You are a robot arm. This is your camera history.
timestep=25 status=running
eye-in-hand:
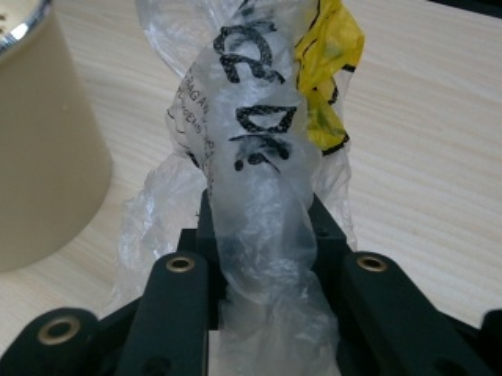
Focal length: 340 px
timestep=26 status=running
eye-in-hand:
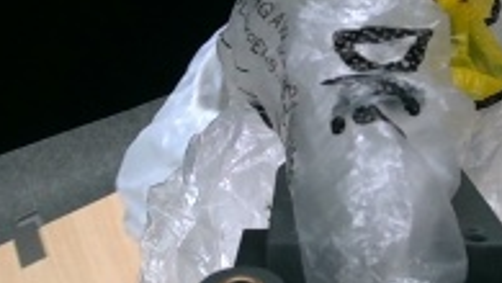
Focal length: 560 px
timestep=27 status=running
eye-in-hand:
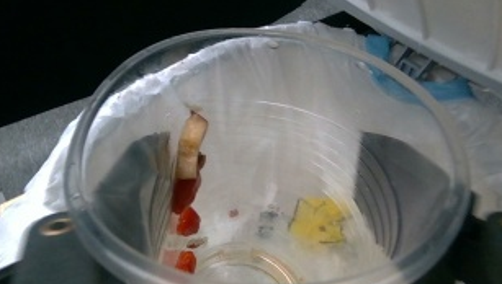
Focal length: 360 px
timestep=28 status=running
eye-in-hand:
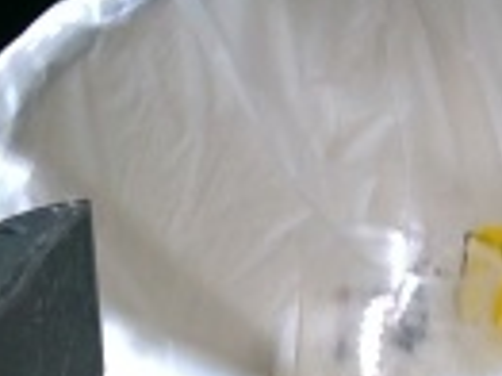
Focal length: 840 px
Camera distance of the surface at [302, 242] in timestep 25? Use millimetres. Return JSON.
{"result_mm": 78}
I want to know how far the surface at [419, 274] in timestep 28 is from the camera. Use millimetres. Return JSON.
{"result_mm": 374}
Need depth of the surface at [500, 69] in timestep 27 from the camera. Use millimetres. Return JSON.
{"result_mm": 154}
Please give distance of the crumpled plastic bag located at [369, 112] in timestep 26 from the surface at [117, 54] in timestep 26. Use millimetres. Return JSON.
{"result_mm": 1256}
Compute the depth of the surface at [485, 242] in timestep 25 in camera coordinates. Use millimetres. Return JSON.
{"result_mm": 229}
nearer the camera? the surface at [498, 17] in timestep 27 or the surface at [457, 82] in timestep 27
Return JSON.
{"result": "surface at [498, 17] in timestep 27"}
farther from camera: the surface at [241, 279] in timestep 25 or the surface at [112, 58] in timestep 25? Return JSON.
{"result": "surface at [112, 58] in timestep 25"}
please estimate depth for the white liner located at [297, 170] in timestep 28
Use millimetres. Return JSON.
{"result_mm": 343}
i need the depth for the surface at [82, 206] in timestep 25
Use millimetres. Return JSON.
{"result_mm": 207}
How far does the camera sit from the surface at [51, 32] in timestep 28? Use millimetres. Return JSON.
{"result_mm": 249}
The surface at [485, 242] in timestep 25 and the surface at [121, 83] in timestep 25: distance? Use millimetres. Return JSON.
{"result_mm": 296}
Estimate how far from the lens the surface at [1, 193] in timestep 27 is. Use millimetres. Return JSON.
{"result_mm": 1192}
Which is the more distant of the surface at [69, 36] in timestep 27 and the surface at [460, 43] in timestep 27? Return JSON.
{"result": "surface at [69, 36] in timestep 27"}
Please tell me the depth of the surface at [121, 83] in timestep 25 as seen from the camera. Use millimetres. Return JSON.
{"result_mm": 287}
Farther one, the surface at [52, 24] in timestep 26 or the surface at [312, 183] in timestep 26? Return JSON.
{"result": "surface at [52, 24] in timestep 26"}
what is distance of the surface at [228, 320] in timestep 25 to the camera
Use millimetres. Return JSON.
{"result_mm": 78}
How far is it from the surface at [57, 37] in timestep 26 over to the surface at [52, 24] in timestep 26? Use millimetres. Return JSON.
{"result_mm": 32}
